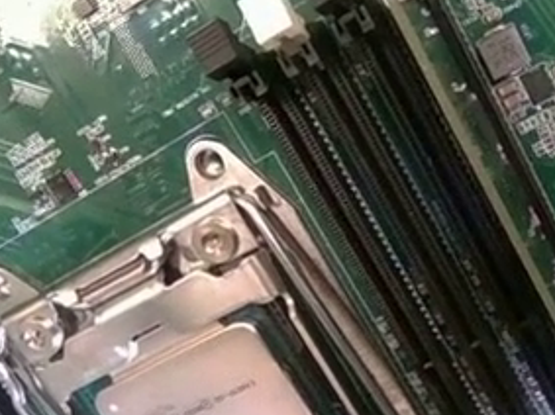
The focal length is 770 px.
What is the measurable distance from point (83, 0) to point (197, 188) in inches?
1.52

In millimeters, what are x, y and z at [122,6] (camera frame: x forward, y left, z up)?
(150, 27, 36)

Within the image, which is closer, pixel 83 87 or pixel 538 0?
pixel 538 0

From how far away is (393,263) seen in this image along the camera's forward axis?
0.144 m

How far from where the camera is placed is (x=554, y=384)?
0.142m

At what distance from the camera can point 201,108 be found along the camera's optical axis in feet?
0.495

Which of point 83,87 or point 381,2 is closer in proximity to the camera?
point 381,2

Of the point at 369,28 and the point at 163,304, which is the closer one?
the point at 369,28

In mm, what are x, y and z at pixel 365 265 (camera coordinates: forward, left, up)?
(143, -16, -11)

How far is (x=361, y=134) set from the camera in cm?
14.0

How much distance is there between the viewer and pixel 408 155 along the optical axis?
13.8 cm

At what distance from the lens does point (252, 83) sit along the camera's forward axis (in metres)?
0.131

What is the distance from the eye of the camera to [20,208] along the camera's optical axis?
16.7cm

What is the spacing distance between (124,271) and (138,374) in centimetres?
2.2

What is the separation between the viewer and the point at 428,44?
0.127 metres

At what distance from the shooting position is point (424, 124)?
0.134 m

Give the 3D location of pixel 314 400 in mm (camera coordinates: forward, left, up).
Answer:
(154, -7, -39)

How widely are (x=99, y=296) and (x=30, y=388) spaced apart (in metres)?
0.031

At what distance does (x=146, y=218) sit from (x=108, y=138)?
17 mm

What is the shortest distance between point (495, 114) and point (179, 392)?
0.084 meters
